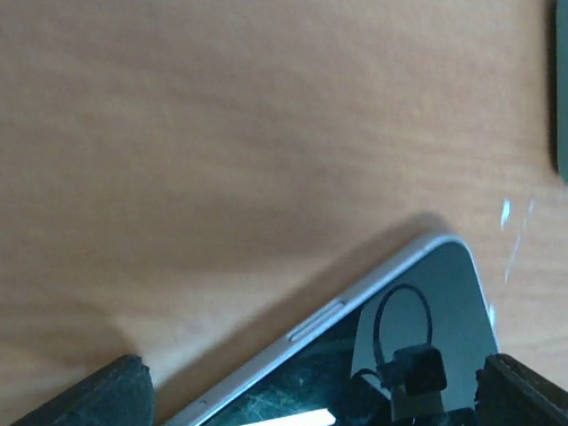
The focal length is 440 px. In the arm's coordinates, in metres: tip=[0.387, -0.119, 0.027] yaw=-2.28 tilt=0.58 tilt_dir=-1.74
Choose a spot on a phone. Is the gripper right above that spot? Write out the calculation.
Phone: pixel (358, 400)
Where the gripper would land: (288, 360)
Offset right in the image ≈ 0.020 m
Offset up in the image ≈ -0.017 m
Image right, in the arm's axes = (cos(yaw), sin(yaw)) = (cos(-2.28), sin(-2.28)) = (-0.651, -0.759)
Image up, in the arm's axes = (-sin(yaw), cos(yaw)) = (0.759, -0.651)
Move = offset right × image right + offset up × image up = 0.020 × (-0.651, -0.759) + (-0.017) × (0.759, -0.651) = (-0.026, -0.004) m
Target = tip + move = (0.387, -0.119) + (-0.026, -0.004) = (0.361, -0.123) m
Distance to move = √((-0.026)² + (-0.004)²) = 0.026 m
Lined up (within 0.02 m)? 0.026 ≥ 0.02, so no
